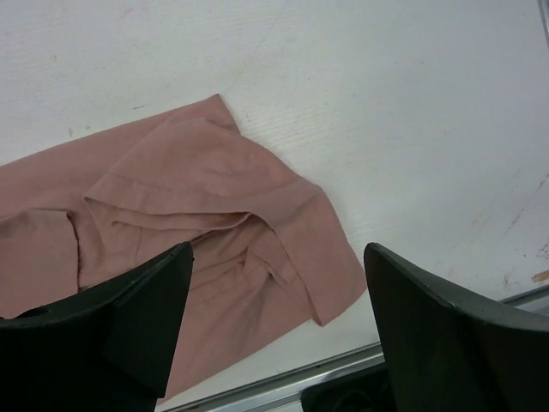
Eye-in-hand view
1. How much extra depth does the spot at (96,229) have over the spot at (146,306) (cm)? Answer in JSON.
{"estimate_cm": 19.8}
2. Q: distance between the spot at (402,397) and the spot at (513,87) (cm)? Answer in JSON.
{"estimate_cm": 34.4}
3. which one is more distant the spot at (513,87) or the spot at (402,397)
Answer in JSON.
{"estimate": "spot at (513,87)"}
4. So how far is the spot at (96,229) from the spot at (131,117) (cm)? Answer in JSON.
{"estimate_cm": 10.4}
